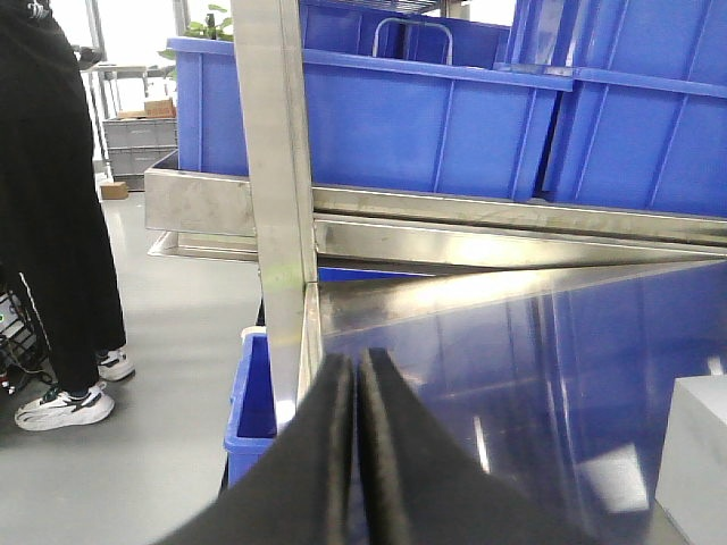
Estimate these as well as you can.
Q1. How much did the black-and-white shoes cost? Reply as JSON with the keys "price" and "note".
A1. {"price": null, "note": "The photo can't show what the shoes cost."}

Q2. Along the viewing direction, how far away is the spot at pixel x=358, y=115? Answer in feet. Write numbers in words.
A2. Two feet.

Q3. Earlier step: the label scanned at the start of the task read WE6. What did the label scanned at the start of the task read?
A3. The label read WE6.

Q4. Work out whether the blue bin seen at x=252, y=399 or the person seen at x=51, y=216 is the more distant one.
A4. The person.

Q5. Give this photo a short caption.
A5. Blue containers on a metal workstation

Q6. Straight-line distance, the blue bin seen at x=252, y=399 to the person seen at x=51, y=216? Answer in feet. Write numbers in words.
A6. Three feet.

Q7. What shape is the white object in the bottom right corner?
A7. It is box-shaped, with flat sides and rounded edges.

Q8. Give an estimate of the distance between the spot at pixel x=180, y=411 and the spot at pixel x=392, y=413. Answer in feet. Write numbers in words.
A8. Six feet.

